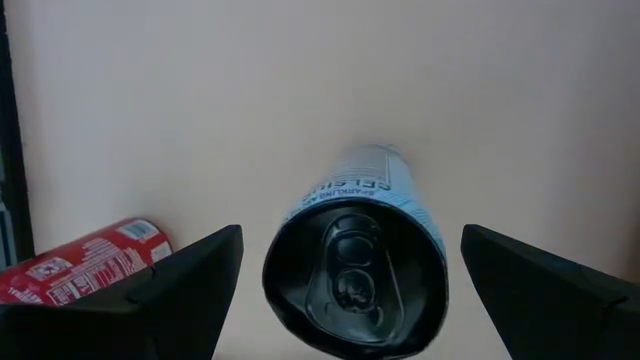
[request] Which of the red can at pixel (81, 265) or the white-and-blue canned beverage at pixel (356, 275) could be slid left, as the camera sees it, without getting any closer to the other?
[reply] The red can
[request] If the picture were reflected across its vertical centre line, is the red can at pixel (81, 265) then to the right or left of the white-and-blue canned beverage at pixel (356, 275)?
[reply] Right
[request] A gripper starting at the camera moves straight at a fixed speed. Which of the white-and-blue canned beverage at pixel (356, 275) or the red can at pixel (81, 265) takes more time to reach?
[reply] The red can
